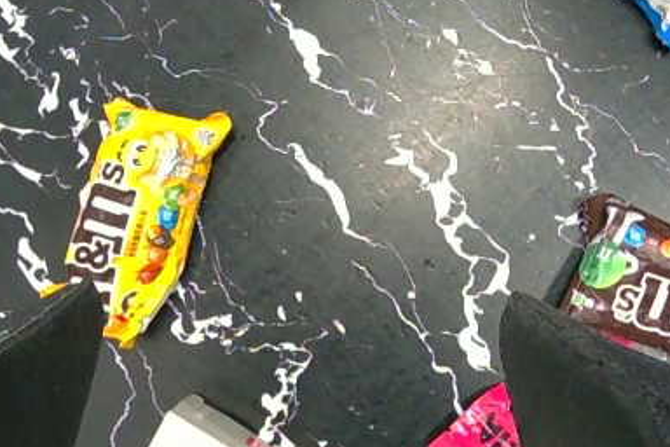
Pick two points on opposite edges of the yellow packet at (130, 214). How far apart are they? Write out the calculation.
Actual size ~ 5.5 cm
Edges: (80, 197), (191, 236)
Size in pixels = sqrt((191 - 80)**2 + (236 - 197)**2) = 118 px
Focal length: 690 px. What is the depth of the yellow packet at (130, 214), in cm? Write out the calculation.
Distance = focal length * actual size / size in pixels = 690 * 5.5 / 118 = 32.2 cm
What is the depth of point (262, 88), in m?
0.336
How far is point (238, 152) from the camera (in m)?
0.337
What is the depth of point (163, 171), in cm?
31.7
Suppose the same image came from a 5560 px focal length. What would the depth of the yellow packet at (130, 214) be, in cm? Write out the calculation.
Distance = focal length * actual size / size in pixels = 5560 * 5.5 / 118 = 259.2 cm
